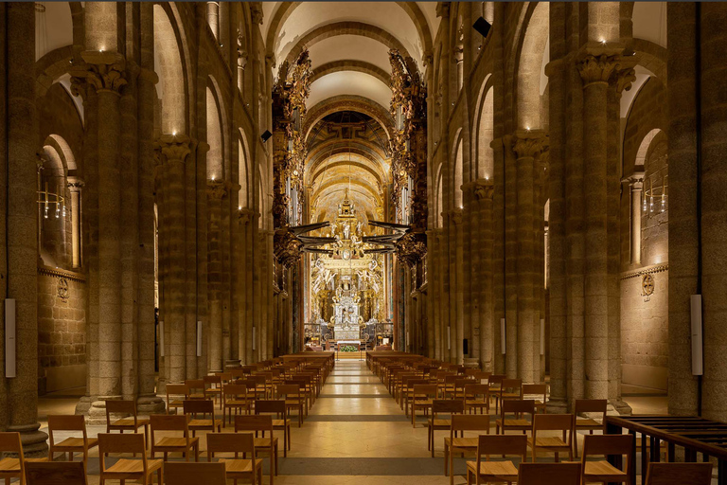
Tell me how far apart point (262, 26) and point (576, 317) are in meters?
26.8

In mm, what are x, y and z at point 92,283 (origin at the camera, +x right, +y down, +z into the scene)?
(-4994, 758, 12891)

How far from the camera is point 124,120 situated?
1302 cm

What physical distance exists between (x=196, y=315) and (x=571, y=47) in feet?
35.8

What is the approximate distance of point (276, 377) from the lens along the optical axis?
16.7 metres

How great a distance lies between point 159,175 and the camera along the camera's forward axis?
62.8ft

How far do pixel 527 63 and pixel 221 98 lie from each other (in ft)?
34.2

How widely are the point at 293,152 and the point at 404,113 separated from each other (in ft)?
26.8

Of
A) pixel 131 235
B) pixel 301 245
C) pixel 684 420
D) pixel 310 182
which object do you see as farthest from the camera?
pixel 310 182

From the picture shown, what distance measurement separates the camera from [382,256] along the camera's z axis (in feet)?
221

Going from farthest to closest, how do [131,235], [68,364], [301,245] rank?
[301,245], [68,364], [131,235]

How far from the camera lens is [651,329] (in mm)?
21641

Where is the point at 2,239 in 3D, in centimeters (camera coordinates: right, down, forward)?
(-453, -4, 877)

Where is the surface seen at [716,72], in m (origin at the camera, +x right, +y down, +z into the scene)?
(4.15, -2.00, 8.23)

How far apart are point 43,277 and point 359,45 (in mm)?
30484

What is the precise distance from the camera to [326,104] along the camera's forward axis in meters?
54.6

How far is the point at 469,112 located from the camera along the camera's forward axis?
24141 mm

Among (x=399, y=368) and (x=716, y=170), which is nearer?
(x=716, y=170)

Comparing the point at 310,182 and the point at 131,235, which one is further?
the point at 310,182

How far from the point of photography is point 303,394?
15492 millimetres

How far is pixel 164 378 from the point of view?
17.4 metres

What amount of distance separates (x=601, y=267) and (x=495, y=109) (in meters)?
7.68

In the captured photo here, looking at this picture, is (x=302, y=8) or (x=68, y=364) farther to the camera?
(x=302, y=8)
